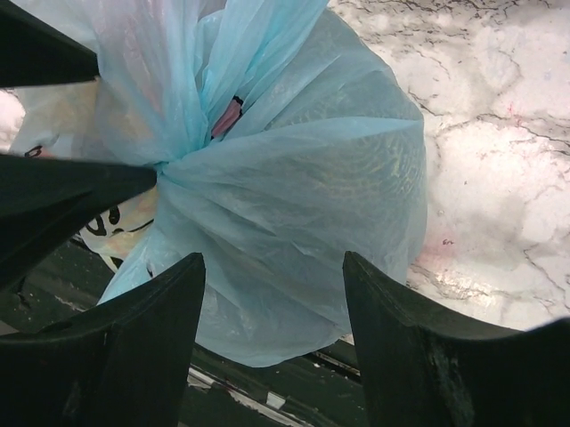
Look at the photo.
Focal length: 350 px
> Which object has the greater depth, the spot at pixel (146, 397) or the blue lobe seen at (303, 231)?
The blue lobe seen at (303, 231)
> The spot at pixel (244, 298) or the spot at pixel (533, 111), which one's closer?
The spot at pixel (244, 298)
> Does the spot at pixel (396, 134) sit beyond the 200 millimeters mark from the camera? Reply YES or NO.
NO
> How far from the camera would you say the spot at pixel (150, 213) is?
~172 millimeters
